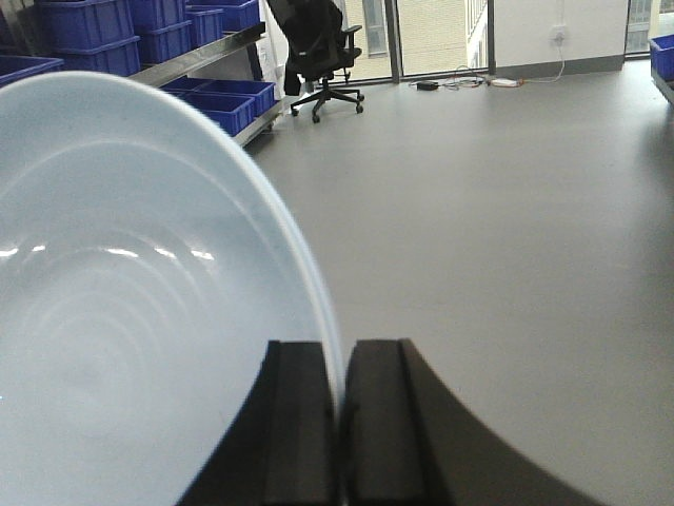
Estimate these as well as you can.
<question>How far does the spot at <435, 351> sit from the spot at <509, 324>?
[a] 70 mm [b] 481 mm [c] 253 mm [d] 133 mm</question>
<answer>c</answer>
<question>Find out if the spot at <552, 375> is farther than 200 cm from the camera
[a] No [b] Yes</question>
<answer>a</answer>
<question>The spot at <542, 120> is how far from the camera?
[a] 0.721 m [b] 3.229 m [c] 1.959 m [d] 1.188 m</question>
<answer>b</answer>
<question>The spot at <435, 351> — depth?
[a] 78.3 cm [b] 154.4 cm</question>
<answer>b</answer>
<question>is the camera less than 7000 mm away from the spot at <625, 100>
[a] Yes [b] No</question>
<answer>a</answer>
